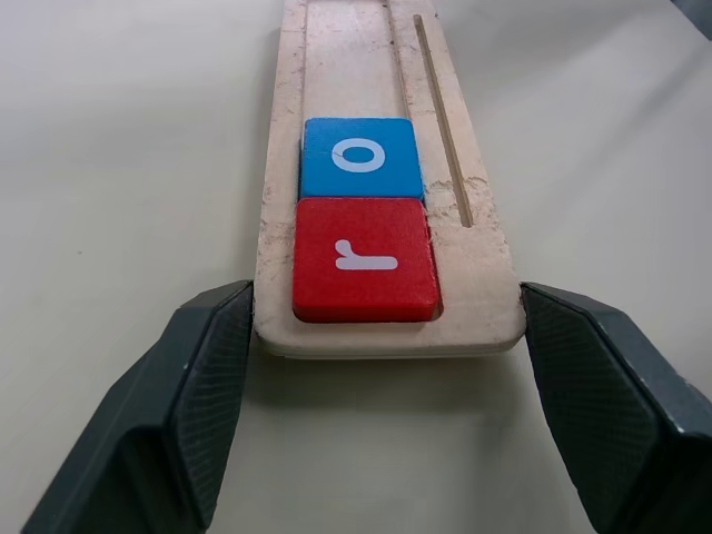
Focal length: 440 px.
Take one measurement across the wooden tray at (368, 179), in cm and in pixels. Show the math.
Physical size ≈ 6.2 cm
Endpoints: (265, 179), (487, 179)
Apparent size = 487 - 265 = 222 px
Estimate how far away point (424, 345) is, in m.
0.092
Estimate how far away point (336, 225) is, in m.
0.103
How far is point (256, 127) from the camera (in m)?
0.156
